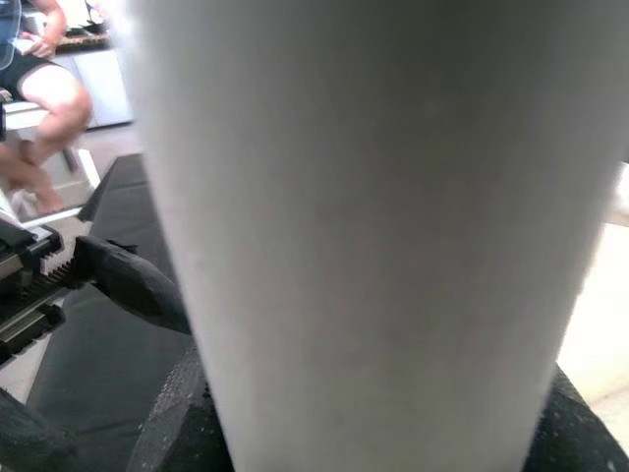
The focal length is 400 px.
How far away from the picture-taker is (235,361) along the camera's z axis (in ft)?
0.198

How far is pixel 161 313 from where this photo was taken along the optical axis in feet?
0.580

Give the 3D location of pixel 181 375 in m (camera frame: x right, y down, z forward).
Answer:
(-0.023, 0.024, 0.069)

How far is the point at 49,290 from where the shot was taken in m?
0.175

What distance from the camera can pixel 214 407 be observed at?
6.5cm

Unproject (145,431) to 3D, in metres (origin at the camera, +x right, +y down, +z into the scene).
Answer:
(-0.027, 0.032, 0.064)

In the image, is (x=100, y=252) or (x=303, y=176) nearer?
(x=303, y=176)

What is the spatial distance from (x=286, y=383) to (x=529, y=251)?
0.037 metres

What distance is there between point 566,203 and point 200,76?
0.144 ft

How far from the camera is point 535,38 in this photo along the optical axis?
3.8cm

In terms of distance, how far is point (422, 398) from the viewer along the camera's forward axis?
5.7 centimetres

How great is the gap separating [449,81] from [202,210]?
0.106ft

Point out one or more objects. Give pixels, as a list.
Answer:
- leg (61,103)

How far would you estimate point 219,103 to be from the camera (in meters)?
0.044

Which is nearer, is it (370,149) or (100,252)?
(370,149)

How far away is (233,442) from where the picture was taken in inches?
2.56

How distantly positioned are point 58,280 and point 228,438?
0.153 m

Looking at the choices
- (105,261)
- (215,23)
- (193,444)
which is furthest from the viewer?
(105,261)
